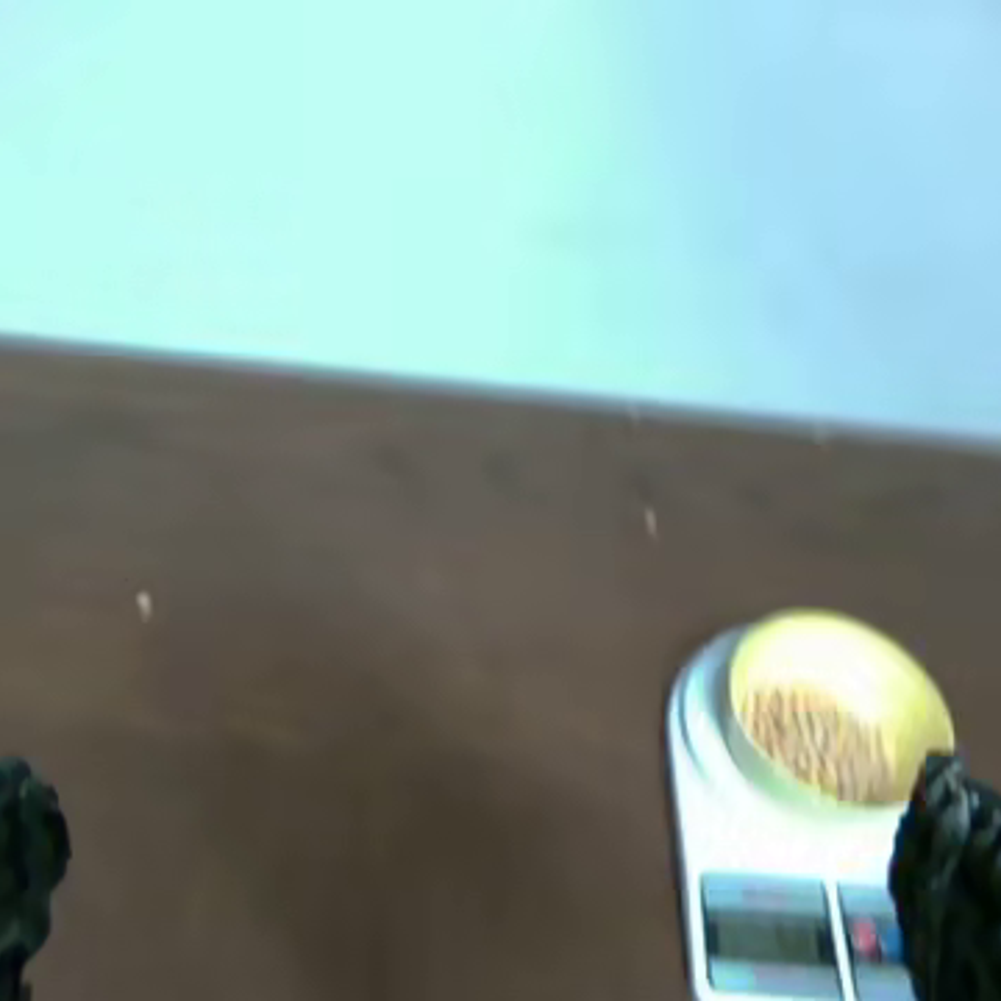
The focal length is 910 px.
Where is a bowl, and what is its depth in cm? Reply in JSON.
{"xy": [804, 649], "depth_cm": 51.9}
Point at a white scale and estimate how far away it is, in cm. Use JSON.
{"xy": [793, 935], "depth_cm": 44.8}
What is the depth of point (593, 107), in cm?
60.9
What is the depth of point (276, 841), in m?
0.470
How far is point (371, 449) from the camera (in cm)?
69.9
